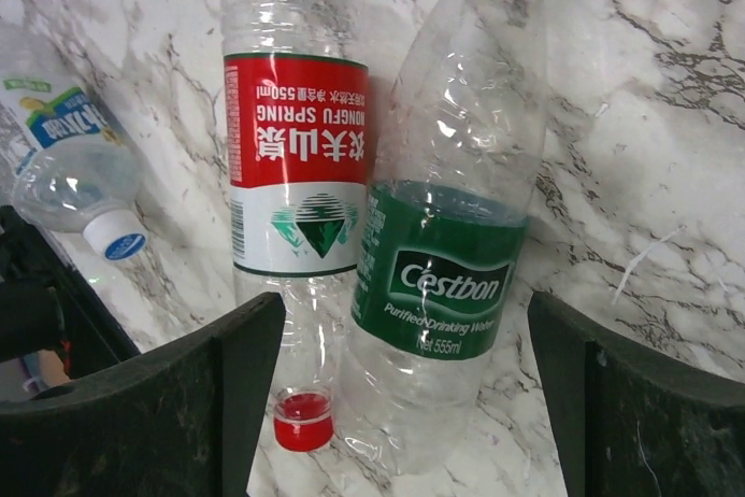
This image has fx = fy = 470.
If pixels are streamed from the bottom row upward, does the label at pixel [296, 94] arrive after the red cap at pixel [302, 421]? Answer: yes
Starting a slow downward pan at the top of the picture, which would a viewer see before the other: the label at pixel [296, 94] or the red cap at pixel [302, 421]? Answer: the label
